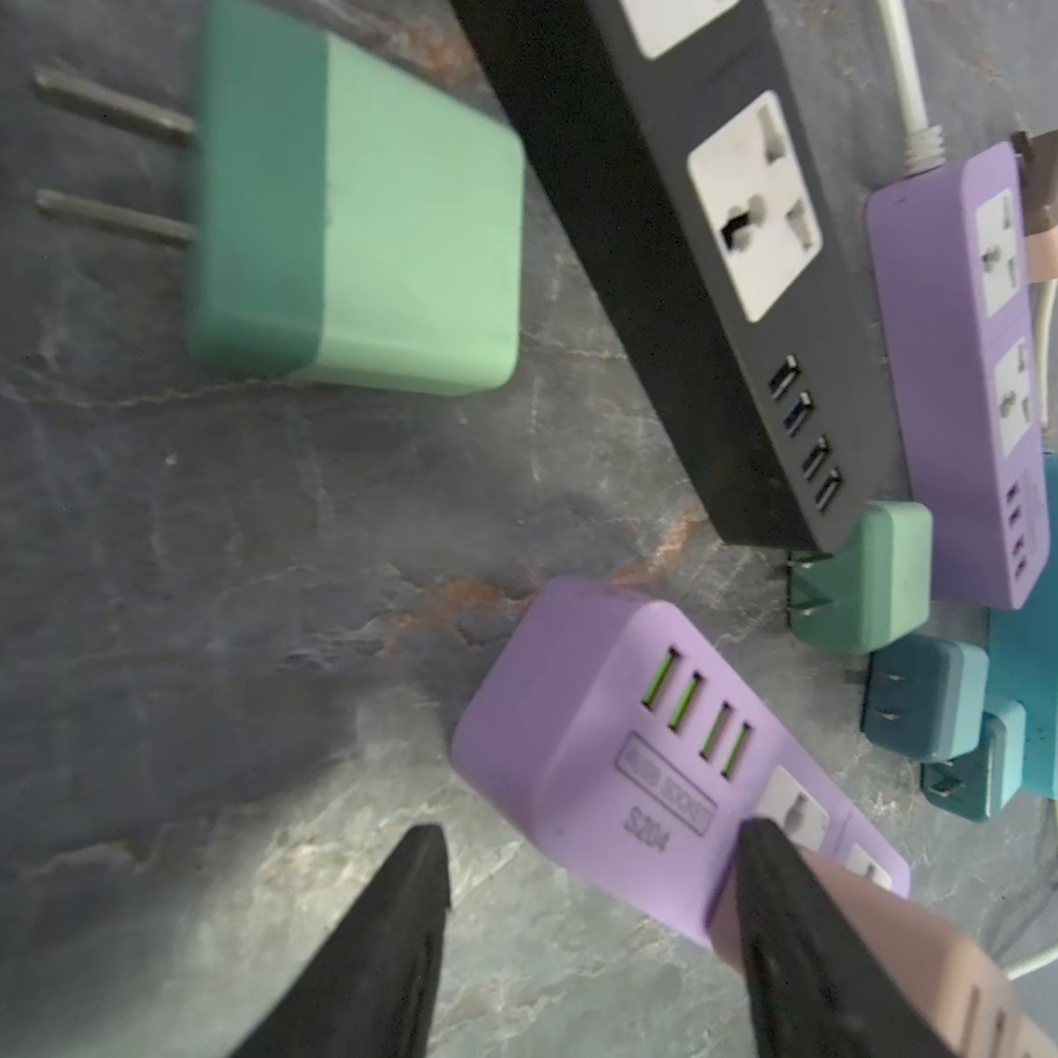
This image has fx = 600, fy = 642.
**Question:** If the lens is focused on the teal plug at [926, 692], should I tell the photographer to turn the focus farther or nearer to sharpen the purple plastic power strip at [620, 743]?
**Answer:** nearer

**Question:** A lid slides in horizontally and hides the purple plastic power strip only after hiding the teal plug at [926, 692]. From which side of the image does it enter: left or right?
**Answer:** right

**Question:** Sweeping the teal plug at [926, 692] farther from the purple plastic power strip: fingers go on which side of the teal plug at [926, 692], left or right, in the camera view?
**Answer:** left

